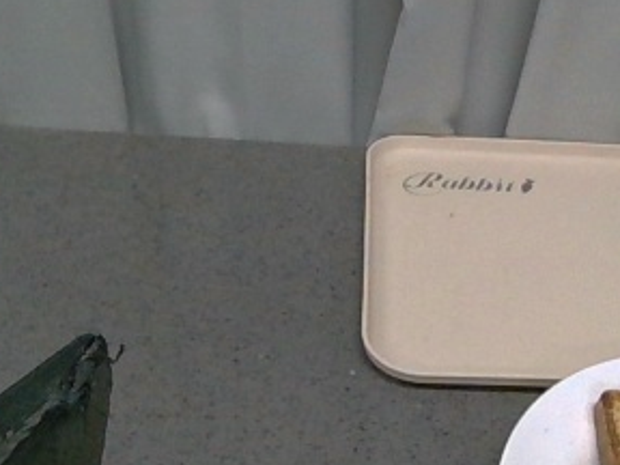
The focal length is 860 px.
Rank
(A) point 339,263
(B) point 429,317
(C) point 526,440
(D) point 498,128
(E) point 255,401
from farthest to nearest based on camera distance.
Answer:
(D) point 498,128 → (A) point 339,263 → (B) point 429,317 → (E) point 255,401 → (C) point 526,440

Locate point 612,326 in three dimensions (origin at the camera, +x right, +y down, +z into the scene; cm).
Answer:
(18.8, 5.8, 52.3)

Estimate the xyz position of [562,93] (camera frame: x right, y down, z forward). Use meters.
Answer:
(0.198, -0.109, 0.658)

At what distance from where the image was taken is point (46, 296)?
0.544m

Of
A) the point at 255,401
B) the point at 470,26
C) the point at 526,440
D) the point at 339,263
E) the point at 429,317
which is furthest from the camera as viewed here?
the point at 470,26

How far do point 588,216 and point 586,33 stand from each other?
137 millimetres

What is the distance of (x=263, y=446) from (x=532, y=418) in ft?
0.448

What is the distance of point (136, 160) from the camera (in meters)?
0.684

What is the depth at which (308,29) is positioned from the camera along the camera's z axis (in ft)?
2.111

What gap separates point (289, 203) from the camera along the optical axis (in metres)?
0.635

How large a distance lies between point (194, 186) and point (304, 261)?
12.7 centimetres

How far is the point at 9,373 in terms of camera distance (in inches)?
19.24

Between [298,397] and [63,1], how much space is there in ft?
1.200

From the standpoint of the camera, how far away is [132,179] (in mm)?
659

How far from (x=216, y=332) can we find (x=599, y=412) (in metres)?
0.224

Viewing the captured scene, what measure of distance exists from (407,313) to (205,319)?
0.123m

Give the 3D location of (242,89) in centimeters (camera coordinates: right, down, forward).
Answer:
(-5.3, -11.4, 68.8)

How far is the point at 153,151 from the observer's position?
27.32 inches

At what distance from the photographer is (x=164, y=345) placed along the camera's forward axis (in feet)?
1.661

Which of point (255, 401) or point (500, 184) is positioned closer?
point (255, 401)

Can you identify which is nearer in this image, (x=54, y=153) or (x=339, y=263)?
(x=339, y=263)

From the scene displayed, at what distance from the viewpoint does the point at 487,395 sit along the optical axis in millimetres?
476

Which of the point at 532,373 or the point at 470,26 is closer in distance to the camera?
the point at 532,373
